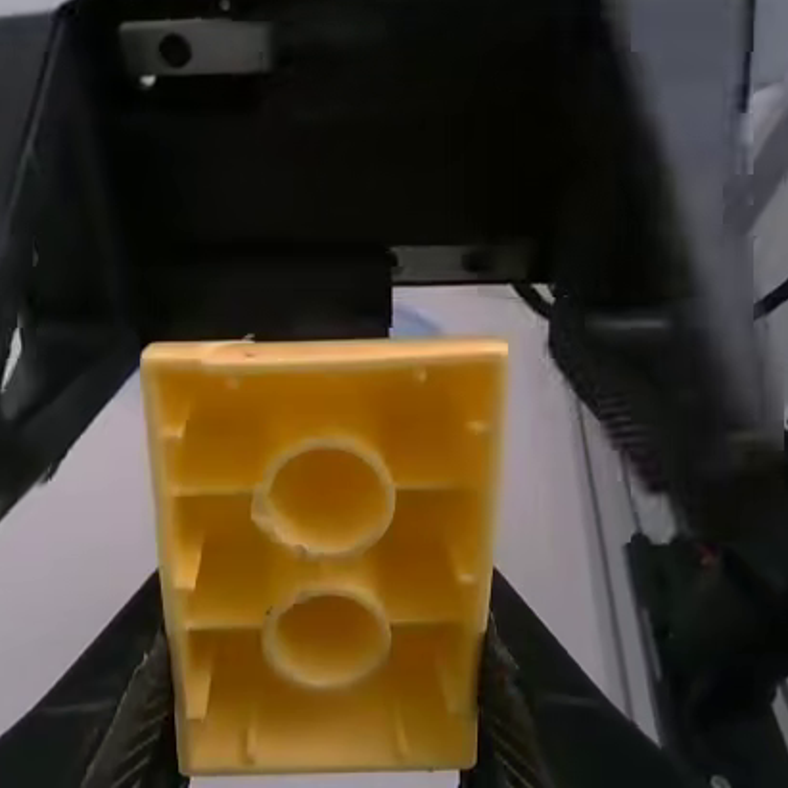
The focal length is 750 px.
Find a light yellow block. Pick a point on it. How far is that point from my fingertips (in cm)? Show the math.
Where the fingertips would meet: at (313, 606), depth ≈ 9.5 cm
Light yellow block: at (324, 472), depth ≈ 7.7 cm
Forward = object depth - fingertip depth = 7.7 - 9.5 = -1.8 cm
Right of the fingertips ≈ 0.1 cm
Down from the fingertips ≈ -2.0 cm
Straight-line distance = √(forward² + right² + down²) = √((-1.8)² + 0.1² + (-2.0)²) = 2.7 cm
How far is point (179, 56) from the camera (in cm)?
13.1
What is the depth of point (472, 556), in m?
0.08
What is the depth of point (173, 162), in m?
0.14
